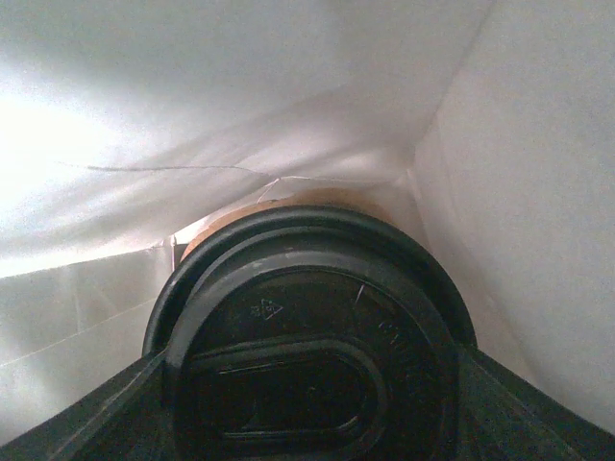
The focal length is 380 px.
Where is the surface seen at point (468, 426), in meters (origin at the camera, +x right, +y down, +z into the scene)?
(0.036, 0.042, 0.081)

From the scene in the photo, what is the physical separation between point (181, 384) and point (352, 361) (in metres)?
0.04

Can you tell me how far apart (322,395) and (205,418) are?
2.9 centimetres

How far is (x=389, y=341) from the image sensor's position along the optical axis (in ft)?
0.29

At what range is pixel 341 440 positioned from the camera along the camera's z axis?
9.1cm

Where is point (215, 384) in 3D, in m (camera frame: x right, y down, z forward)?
(-0.021, 0.036, 0.089)

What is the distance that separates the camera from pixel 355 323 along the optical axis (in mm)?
88

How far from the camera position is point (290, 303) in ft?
0.29

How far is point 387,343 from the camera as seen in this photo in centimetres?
8.8

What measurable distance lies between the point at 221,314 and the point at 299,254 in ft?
0.08

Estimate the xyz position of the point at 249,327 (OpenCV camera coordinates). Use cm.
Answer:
(-1.3, 2.2, 8.9)

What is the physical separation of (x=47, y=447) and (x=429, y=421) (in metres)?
0.08

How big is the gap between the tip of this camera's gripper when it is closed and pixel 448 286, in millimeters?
40

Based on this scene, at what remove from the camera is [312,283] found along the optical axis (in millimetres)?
88

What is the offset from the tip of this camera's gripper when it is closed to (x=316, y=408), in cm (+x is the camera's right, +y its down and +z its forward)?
(0.0, 1.0, -0.4)

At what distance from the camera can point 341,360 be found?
0.09 meters

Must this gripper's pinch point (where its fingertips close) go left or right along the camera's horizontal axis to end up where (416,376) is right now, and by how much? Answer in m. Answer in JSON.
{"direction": "right", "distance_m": 0.024}

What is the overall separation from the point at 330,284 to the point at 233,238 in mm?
27

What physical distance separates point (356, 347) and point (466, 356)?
24 mm

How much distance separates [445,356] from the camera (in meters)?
0.09

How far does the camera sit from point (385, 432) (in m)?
0.09
